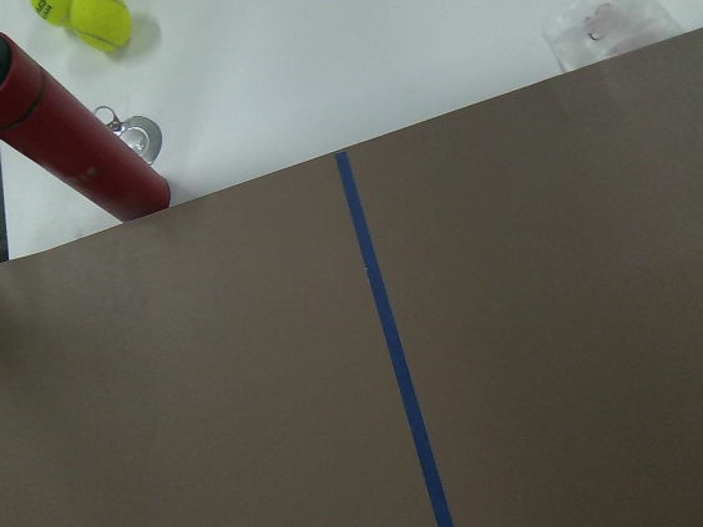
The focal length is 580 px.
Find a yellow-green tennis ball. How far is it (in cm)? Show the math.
Location: (100, 21)
Edge pixels: (70, 26), (131, 26)
Apparent span = 131 - 70 = 61 px
True span ~ 6.3 cm
Depth = focal length * true span / apparent span = 580 * 6.3 / 61 = 59.9 cm
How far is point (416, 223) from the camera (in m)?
0.437
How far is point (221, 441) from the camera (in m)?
0.425
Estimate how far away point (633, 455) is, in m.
0.367
